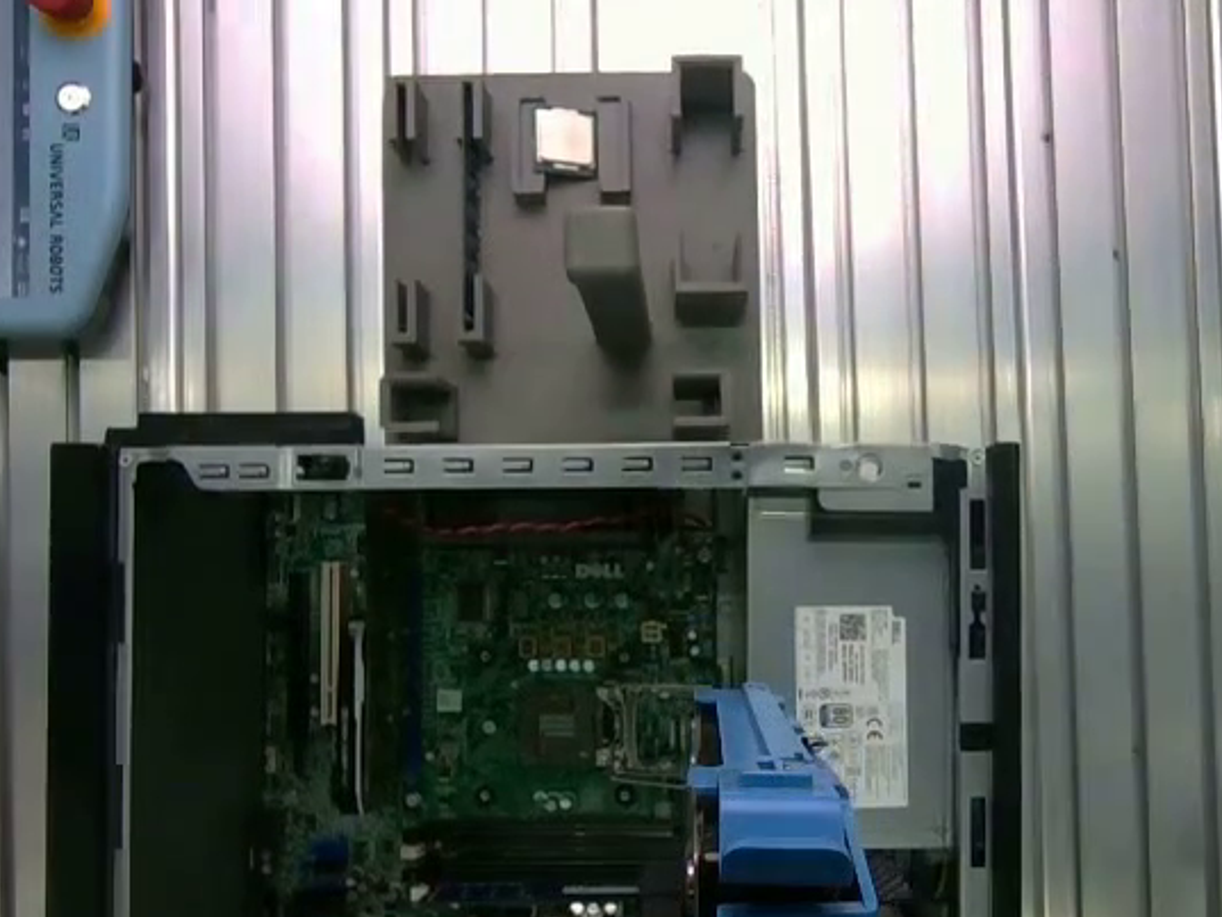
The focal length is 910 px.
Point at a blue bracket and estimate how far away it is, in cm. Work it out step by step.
Position in the image: (799, 909)
Endpoints: (721, 896), (870, 882)
Apparent size = sqrt((870 - 721)**2 + (896 - 882)**2) = 150 px
True size ~ 2.1 cm
Depth = focal length * true size / apparent size = 910 * 2.1 / 150 = 12.7 cm
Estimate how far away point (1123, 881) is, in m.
0.509
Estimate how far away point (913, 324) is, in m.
0.515
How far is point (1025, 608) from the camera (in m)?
0.516
